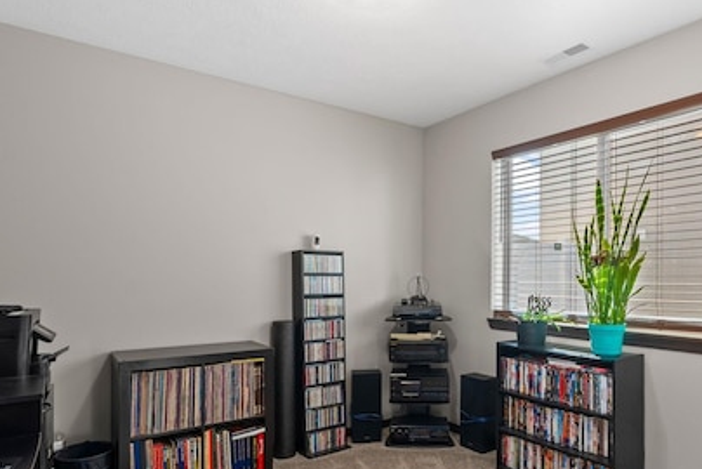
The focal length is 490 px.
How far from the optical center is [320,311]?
364 centimetres

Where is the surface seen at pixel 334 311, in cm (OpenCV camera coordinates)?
(-11, 60, 370)

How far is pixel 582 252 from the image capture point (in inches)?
110

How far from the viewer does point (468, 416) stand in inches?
139

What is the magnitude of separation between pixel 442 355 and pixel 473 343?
34 cm

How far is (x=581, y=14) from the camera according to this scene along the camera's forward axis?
2.55 metres

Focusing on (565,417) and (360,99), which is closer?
(565,417)

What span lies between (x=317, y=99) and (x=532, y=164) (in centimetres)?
171

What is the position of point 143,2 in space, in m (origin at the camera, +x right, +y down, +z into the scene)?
(-1.01, -1.13, 2.64)

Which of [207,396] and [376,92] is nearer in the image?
[207,396]

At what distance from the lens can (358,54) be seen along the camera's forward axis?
312cm

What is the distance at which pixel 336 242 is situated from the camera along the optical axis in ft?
12.9

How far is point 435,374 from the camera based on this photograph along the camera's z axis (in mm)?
3729

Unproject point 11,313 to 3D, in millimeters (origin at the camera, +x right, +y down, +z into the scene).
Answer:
(-1435, 348, 2178)

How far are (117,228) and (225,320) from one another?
89 centimetres

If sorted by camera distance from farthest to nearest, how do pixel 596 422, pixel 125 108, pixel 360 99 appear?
pixel 360 99, pixel 125 108, pixel 596 422

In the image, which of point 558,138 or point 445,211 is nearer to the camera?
point 558,138

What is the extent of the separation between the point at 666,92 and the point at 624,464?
6.77 ft

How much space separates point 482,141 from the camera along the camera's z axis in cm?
390

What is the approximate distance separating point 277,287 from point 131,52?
174cm

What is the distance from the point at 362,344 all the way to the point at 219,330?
47.0 inches

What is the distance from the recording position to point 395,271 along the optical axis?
424 centimetres

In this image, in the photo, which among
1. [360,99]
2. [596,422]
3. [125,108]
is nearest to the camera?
[596,422]
